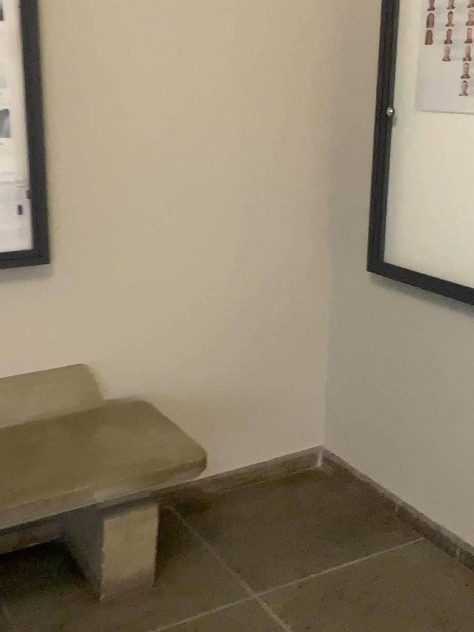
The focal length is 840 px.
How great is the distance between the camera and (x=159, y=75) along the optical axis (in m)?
2.72

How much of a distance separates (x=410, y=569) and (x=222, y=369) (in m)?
0.95

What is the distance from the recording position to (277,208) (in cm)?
308

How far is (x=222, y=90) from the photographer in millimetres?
2849

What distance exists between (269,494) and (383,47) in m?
1.66

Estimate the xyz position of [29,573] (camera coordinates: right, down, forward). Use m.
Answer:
(-0.66, 0.82, 2.70)

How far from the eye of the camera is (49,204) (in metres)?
2.62

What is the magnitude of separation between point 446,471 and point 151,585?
1.04 metres

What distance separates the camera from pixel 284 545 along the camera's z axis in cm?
286

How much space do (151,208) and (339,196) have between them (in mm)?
762

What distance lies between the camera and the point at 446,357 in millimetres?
2793

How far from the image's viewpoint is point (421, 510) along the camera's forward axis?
3.00m

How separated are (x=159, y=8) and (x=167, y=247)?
2.62 feet

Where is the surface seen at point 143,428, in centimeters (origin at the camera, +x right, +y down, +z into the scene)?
(-30, 36, 270)

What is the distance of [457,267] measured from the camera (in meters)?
2.69

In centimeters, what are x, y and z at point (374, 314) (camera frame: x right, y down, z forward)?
(51, -1, 309)

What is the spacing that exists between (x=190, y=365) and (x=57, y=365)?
1.68ft

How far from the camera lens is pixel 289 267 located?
317 cm
